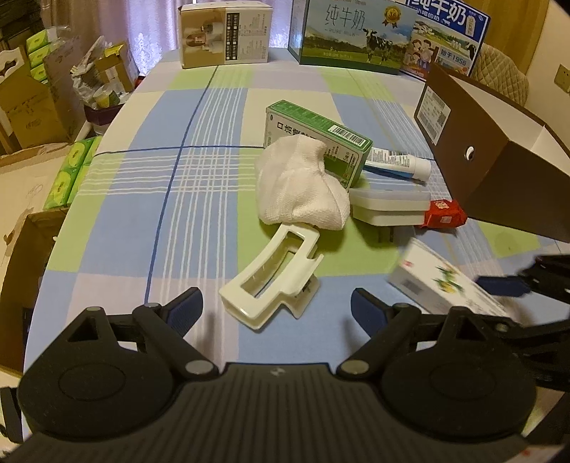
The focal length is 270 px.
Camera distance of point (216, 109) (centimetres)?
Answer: 36.1 cm.
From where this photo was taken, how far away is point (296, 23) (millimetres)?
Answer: 472 mm.
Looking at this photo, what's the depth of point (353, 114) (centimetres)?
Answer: 38.9 cm.
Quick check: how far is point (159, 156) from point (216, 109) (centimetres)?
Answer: 12.6 cm.
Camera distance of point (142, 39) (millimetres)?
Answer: 1074 mm.
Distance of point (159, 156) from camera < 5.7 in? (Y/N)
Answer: N.
